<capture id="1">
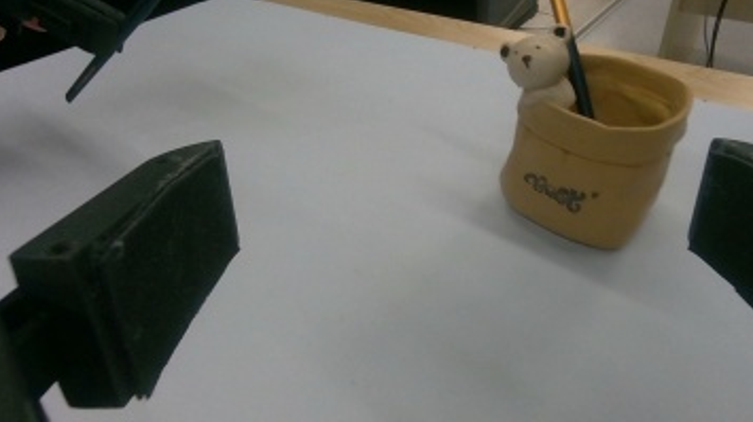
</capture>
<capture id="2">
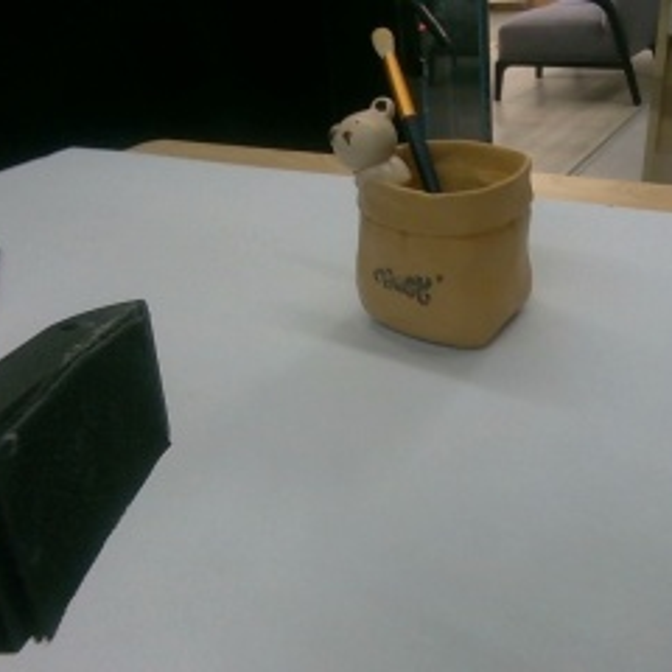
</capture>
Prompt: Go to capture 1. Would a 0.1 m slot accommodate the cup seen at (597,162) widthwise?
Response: Yes.

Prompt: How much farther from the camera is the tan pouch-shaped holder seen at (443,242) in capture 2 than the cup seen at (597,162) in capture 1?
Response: 0.048 m.

